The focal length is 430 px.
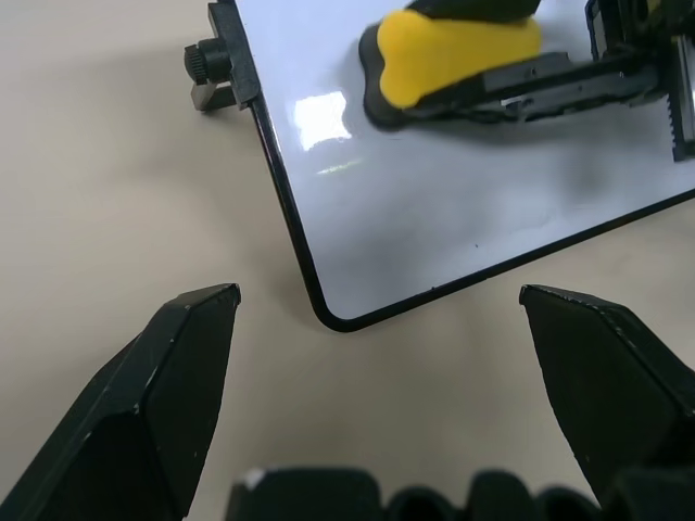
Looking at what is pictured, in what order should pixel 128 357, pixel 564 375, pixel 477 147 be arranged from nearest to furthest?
pixel 128 357
pixel 564 375
pixel 477 147

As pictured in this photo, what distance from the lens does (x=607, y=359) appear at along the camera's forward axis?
0.07 metres

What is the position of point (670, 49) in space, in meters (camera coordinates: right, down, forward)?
(0.099, -0.065, 0.131)

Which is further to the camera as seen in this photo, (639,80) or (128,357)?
(639,80)

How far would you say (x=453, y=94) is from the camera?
0.14 meters

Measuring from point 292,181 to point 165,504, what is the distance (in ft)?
0.35

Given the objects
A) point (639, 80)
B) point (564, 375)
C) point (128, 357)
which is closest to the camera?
point (128, 357)

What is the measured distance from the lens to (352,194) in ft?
0.51

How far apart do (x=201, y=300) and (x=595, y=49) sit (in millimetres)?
161

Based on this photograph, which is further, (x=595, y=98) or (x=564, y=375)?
(x=595, y=98)

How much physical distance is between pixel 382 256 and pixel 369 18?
0.09 metres

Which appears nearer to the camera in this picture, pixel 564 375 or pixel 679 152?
pixel 564 375

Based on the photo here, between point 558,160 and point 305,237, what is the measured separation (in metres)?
0.11

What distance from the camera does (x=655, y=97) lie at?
14.2 cm

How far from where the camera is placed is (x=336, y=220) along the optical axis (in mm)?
155

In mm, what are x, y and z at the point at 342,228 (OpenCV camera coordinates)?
(-2, -12, 156)

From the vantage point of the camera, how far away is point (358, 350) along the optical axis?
163mm

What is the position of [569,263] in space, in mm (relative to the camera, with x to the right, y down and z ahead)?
(99, 1, 191)

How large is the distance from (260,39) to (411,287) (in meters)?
0.10

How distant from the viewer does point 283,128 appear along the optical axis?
14.9 centimetres

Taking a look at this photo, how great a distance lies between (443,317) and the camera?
174mm

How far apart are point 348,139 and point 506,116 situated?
5.6 cm

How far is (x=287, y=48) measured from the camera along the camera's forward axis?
148 mm
